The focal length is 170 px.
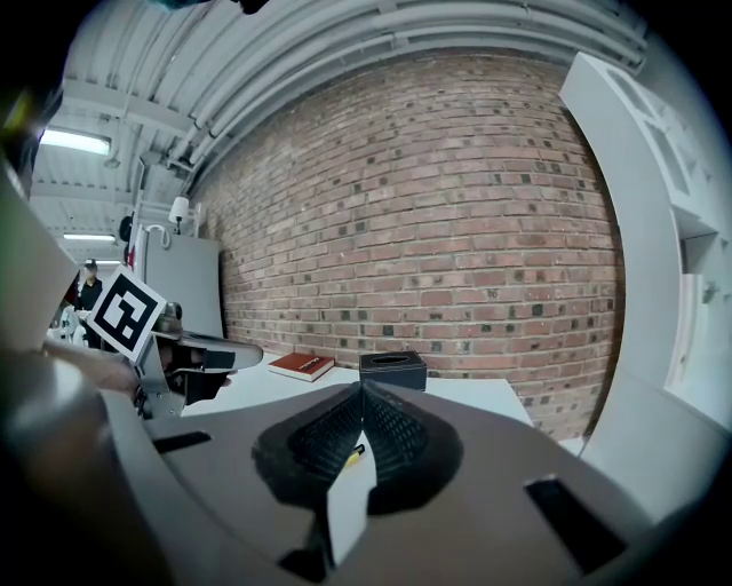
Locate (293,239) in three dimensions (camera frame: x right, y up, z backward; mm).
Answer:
(-348, 262, -775)

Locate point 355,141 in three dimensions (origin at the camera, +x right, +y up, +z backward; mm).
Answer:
(-48, 697, -634)

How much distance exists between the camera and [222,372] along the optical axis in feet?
0.488

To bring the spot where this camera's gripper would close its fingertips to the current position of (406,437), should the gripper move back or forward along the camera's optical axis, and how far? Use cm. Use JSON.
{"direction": "back", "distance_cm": 4.3}

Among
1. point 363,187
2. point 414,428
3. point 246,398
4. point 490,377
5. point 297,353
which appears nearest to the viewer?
point 414,428

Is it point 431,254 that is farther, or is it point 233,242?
point 233,242

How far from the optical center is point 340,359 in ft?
2.331

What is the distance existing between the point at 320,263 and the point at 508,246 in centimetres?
71.0

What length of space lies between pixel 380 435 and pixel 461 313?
54.5 centimetres

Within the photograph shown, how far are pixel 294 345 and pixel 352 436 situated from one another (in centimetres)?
80.8

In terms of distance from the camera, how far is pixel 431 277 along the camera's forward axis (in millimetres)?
562

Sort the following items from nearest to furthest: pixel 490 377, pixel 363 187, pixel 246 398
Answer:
1. pixel 246 398
2. pixel 490 377
3. pixel 363 187

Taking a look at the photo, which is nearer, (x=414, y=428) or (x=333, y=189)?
(x=414, y=428)

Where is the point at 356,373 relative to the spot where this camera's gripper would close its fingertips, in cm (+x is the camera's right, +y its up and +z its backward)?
(-3.0, -26.0, -53.5)

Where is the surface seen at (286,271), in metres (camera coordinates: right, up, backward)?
(-0.388, 0.109, -0.799)

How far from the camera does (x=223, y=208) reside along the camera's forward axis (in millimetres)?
1060

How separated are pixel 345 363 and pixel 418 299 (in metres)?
0.400

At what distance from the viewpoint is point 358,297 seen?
0.665 metres

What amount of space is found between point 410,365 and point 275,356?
71.6 cm

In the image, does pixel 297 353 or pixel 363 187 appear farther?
pixel 297 353

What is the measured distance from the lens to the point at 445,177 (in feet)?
1.702

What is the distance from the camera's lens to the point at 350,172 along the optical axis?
25.61 inches

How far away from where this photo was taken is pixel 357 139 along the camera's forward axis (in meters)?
0.630

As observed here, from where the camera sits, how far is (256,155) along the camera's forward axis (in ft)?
2.961

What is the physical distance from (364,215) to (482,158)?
19.74 inches

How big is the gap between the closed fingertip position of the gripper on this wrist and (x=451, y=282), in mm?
530

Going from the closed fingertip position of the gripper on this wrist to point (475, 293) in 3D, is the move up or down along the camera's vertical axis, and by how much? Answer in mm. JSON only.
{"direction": "up", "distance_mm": 55}
